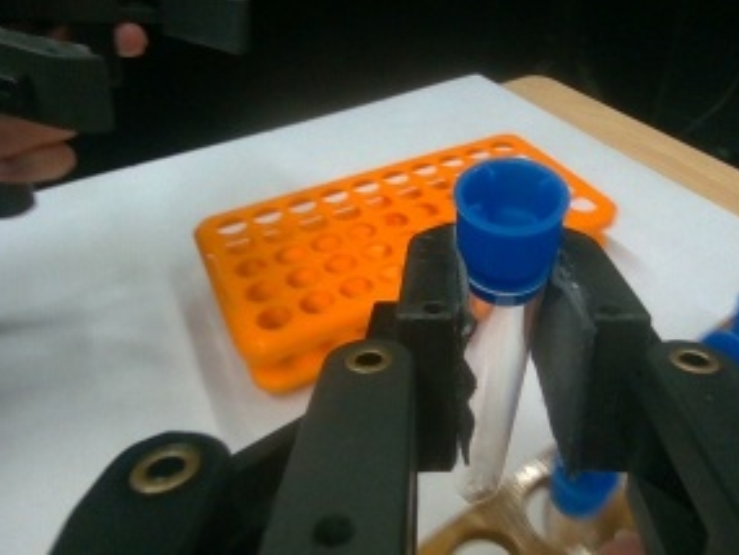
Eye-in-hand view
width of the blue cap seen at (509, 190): 13 mm.
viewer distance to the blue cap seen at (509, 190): 72 mm.
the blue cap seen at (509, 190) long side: 19 mm.
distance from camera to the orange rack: 326 mm.
